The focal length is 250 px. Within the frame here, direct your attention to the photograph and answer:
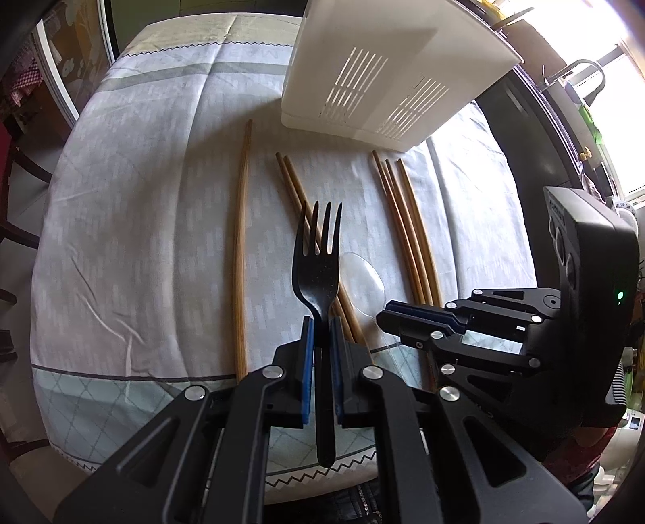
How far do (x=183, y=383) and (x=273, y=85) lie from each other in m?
0.272

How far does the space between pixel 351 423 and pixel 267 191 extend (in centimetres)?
16.1

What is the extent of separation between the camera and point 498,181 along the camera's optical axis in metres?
0.291

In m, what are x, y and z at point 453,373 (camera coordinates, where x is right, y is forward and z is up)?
(0.067, 0.103, -0.054)

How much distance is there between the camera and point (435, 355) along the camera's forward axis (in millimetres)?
123

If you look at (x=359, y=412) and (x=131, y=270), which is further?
(x=131, y=270)

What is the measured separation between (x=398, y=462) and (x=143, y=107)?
11.61 inches

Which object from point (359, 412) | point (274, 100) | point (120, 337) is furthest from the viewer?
point (274, 100)

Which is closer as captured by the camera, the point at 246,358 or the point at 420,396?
the point at 420,396

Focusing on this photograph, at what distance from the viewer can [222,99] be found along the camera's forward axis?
181 mm

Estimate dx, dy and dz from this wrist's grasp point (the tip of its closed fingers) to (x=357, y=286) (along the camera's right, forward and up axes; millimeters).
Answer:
(28, 55, 18)

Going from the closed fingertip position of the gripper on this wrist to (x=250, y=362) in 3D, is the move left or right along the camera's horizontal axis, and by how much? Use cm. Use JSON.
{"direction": "left", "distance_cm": 4.6}

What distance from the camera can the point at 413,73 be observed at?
0.407 feet

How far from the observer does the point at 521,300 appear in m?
0.130

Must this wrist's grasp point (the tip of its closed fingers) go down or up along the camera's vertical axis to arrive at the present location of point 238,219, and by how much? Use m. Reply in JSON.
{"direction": "up", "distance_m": 0.066}

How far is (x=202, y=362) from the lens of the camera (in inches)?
5.57

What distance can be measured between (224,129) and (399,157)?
0.169m

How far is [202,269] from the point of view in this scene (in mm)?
154

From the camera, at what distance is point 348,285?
183mm

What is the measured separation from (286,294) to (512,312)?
0.156 meters

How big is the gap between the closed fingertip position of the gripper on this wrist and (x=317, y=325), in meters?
0.007

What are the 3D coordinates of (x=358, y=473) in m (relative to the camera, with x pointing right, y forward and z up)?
(0.032, 0.151, -0.174)

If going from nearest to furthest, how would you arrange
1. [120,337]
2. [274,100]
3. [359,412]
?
[359,412]
[120,337]
[274,100]

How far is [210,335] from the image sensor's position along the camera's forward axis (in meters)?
0.147

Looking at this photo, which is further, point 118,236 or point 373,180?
point 373,180

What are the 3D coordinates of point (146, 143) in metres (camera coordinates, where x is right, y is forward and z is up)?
(-0.147, 0.153, 0.102)

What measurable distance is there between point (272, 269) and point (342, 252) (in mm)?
54
